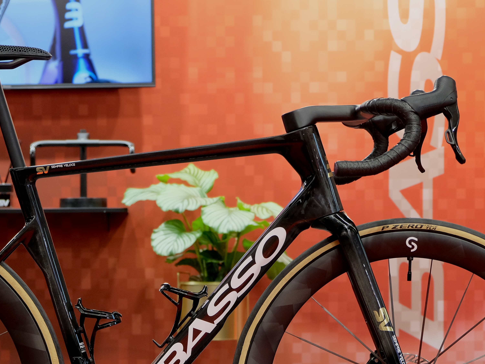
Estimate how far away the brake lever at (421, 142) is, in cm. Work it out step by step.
Edges: (422, 118), (418, 170)
True size ≈ 10.5 cm
Apparent size = √((422 - 418)² + (170 - 118)²) = 52 px
Focal length ≈ 1450 px
Depth = focal length × true size / apparent size = 1450 × 10.5 / 52 = 292.8 cm
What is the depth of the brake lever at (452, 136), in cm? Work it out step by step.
Edges: (452, 103), (461, 163)
True size ≈ 10.8 cm
Apparent size = √((461 - 452)² + (163 - 103)²) = 61 px
Depth = focal length × true size / apparent size = 1450 × 10.8 / 61 = 256.7 cm
